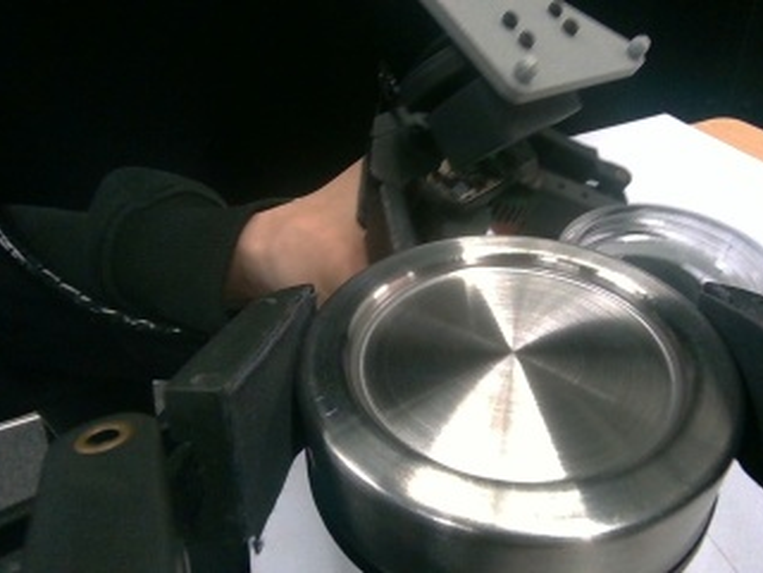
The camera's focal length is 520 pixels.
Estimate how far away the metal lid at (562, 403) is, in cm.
7.6
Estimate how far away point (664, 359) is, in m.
0.083
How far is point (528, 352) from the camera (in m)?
0.084
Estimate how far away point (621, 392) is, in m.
0.079
